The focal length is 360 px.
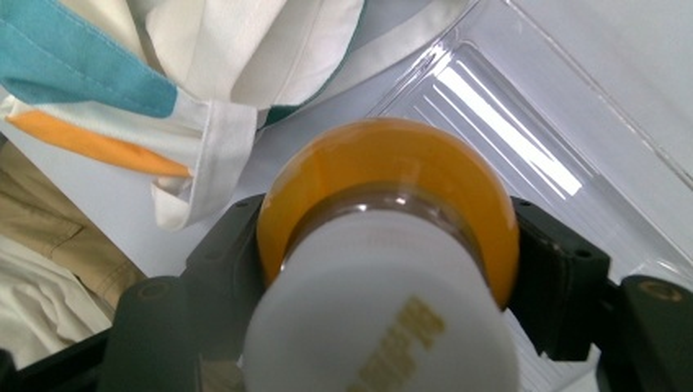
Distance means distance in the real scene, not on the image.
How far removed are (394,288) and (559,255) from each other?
0.04 metres

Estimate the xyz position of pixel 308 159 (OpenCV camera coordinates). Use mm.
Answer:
(-8, -8, 80)

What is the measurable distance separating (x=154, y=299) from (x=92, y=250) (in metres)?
0.42

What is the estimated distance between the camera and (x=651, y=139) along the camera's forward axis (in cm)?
24.0

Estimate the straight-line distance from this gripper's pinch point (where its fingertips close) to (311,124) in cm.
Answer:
18.1

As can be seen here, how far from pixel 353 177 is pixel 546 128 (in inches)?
9.03

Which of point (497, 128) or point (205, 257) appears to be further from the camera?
point (497, 128)

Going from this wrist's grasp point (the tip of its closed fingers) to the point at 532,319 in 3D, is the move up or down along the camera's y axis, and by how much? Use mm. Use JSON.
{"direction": "down", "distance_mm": 20}

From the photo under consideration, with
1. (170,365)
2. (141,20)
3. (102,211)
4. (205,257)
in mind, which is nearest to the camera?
(170,365)

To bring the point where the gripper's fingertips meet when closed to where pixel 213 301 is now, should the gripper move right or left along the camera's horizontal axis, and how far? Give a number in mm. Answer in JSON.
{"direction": "left", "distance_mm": 34}

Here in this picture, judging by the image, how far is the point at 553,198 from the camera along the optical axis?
258 millimetres

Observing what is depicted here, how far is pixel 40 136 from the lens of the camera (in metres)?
0.25

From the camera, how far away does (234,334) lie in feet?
0.23

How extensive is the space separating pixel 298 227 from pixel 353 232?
22mm

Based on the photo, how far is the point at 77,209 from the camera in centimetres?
40.7

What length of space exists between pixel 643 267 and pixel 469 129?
0.526 ft

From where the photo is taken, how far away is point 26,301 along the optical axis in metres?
0.39

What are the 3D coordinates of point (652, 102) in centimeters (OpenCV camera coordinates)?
(20.7, -6.4, 23.7)

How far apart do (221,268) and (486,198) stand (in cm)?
5.8

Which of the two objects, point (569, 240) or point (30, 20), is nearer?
point (569, 240)

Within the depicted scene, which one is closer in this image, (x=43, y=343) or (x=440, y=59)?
(x=440, y=59)

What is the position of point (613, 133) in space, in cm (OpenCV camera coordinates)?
(18.6, -4.4, 24.4)

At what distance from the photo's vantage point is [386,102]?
26.6 cm

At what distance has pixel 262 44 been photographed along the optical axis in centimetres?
19.5

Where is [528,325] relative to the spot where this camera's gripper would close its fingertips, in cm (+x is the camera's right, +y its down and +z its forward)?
(3.4, 2.2, -3.0)

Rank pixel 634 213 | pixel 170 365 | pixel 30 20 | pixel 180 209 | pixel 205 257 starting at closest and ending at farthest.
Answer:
1. pixel 170 365
2. pixel 205 257
3. pixel 30 20
4. pixel 180 209
5. pixel 634 213

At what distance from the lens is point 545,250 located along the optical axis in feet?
0.25
